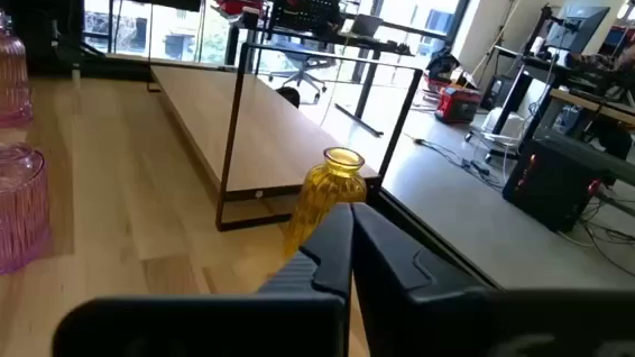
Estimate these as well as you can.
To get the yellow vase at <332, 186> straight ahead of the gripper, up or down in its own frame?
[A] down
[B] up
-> [A]
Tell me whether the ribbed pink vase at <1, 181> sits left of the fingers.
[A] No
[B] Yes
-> [B]
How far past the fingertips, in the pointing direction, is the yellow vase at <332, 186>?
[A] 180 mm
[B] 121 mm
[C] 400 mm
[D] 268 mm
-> [A]
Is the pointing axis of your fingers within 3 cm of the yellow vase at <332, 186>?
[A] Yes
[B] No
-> [B]
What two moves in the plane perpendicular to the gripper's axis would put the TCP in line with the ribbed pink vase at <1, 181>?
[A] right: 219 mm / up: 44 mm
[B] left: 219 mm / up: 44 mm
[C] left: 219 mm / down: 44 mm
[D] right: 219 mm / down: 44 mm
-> [C]
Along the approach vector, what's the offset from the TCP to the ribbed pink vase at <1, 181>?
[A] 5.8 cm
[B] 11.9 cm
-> [B]
